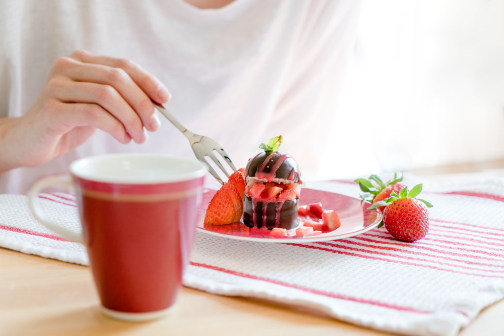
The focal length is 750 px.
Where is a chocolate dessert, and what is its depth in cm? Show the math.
Pixel: (271, 189)
Opposite edges: (269, 229), (274, 137)
Apparent size = √((274 - 269)² + (229 - 137)²) = 92 px
Physical size ≈ 8.5 cm
Distance = focal length · physical size / apparent size = 750 · 8.5 / 92 = 69.3 cm
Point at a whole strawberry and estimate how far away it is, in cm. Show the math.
Pixel: (405, 214)
Opposite edges: (393, 191), (419, 238)
Apparent size = √((419 - 393)² + (238 - 191)²) = 54 px
Physical size ≈ 4.8 cm
Distance = focal length · physical size / apparent size = 750 · 4.8 / 54 = 66.7 cm
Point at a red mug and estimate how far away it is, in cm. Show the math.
Pixel: (132, 226)
Opposite edges: (117, 155), (152, 318)
Apparent size = √((152 - 117)² + (318 - 155)²) = 167 px
Physical size ≈ 11.0 cm
Distance = focal length · physical size / apparent size = 750 · 11.0 / 167 = 49.4 cm
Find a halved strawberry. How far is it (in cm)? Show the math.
Pixel: (225, 206)
Opposite edges: (212, 225), (236, 189)
Apparent size = √((236 - 212)² + (225 - 189)²) = 43 px
Physical size ≈ 3.9 cm
Distance = focal length · physical size / apparent size = 750 · 3.9 / 43 = 68.0 cm
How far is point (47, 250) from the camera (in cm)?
60.7
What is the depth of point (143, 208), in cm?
48.3
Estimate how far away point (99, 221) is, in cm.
49.0
